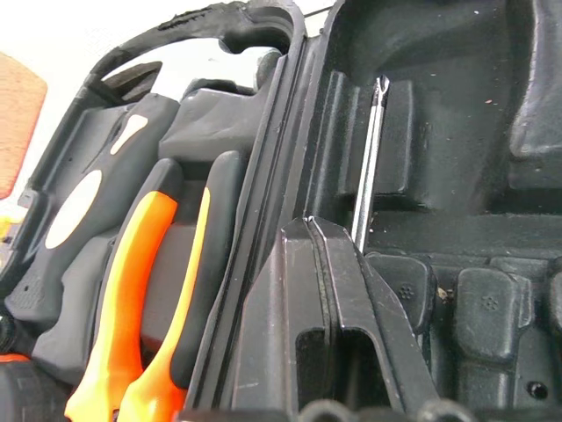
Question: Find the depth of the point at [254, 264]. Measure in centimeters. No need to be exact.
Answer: It's 10 centimeters away.

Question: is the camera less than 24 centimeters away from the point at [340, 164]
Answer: yes

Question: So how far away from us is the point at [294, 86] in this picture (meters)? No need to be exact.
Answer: I'd say 0.13 meters.

